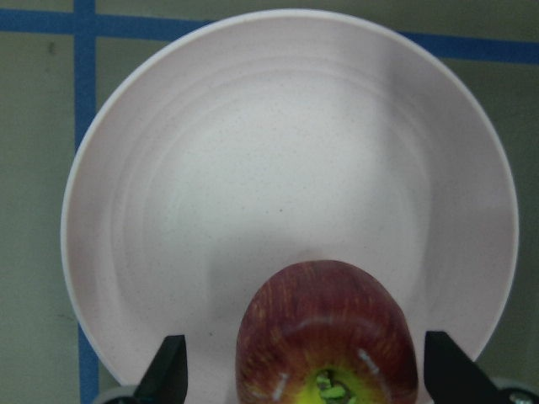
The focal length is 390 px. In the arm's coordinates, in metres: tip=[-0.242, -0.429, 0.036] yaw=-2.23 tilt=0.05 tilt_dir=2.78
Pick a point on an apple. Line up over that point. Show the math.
Apple: pixel (324, 338)
Going straight down, the gripper lands at: (301, 343)
Offset right in the picture ≈ 0.005 m
Offset up in the picture ≈ 0.016 m
Picture right, in the arm's axes = (cos(yaw), sin(yaw)) = (cos(-2.23), sin(-2.23)) = (-0.612, -0.790)
Picture up, in the arm's axes = (-sin(yaw), cos(yaw)) = (0.790, -0.612)
Move = offset right · picture right + offset up · picture up = 0.005 · (-0.612, -0.790) + 0.016 · (0.790, -0.612) = (0.010, -0.014) m
Goal = tip + move = (-0.242, -0.429) + (0.010, -0.014) = (-0.232, -0.443) m
Distance to move = √(0.010² + (-0.014)²) = 0.017 m
Lined up to begin with (within 0.02 m)? 0.017 < 0.02, so yes
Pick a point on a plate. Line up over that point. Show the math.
Plate: pixel (281, 138)
Going straight down, the gripper lands at: (301, 343)
Offset right in the picture ≈ -0.007 m
Offset up in the picture ≈ 0.084 m
Picture right, in the arm's axes = (cos(yaw), sin(yaw)) = (cos(-2.23), sin(-2.23)) = (-0.612, -0.790)
Picture up, in the arm's axes = (-sin(yaw), cos(yaw)) = (0.790, -0.612)
Move = offset right · picture right + offset up · picture up = -0.007 · (-0.612, -0.790) + 0.084 · (0.790, -0.612) = (0.071, -0.046) m
Goal = tip + move = (-0.242, -0.429) + (0.071, -0.046) = (-0.171, -0.475) m
Distance to move = √(0.071² + (-0.046)²) = 0.085 m
Lined up to begin with (within 0.02 m)? 0.085 ≥ 0.02, so no
